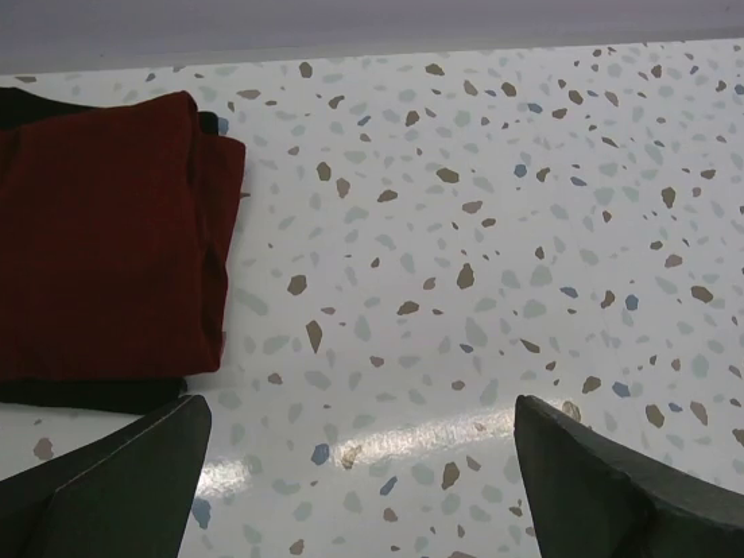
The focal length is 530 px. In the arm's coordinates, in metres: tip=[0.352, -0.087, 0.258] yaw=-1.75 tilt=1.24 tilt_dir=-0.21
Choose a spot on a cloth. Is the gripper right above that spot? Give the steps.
Cloth: pixel (90, 217)
Going straight down, the gripper lands at: (340, 487)
Offset right in the image ≈ -0.176 m
Offset up in the image ≈ 0.166 m
Image right, in the arm's axes = (cos(yaw), sin(yaw)) = (cos(-1.75), sin(-1.75)) = (-0.178, -0.984)
Image up, in the arm's axes = (-sin(yaw), cos(yaw)) = (0.984, -0.178)
Move = offset right × image right + offset up × image up = -0.176 × (-0.178, -0.984) + 0.166 × (0.984, -0.178) = (0.195, 0.144) m
New position = tip + move = (0.352, -0.087) + (0.195, 0.144) = (0.547, 0.057) m
Length of the move = √(0.195² + 0.144²) = 0.242 m
Lined up (within 0.02 m)? 0.242 ≥ 0.02, so no
